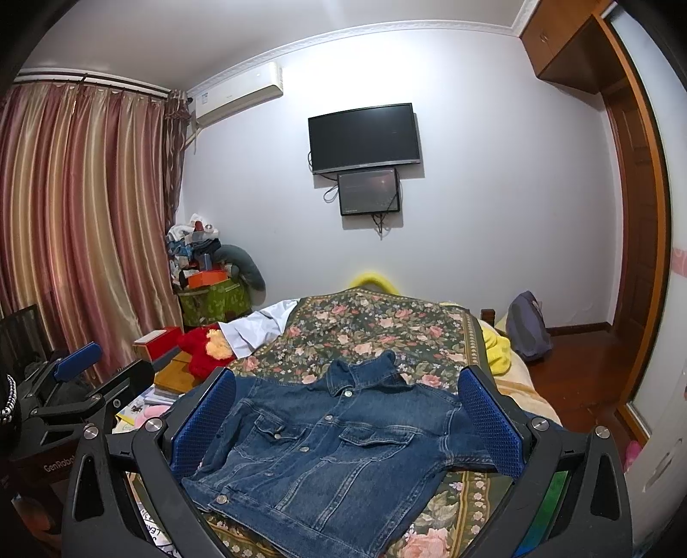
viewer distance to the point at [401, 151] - 5 ft
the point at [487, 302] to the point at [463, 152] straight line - 3 ft
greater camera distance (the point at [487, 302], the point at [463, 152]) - the point at [487, 302]
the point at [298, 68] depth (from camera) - 5 ft
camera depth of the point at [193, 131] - 6 ft
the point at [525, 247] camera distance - 5 ft
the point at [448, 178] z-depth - 5 ft
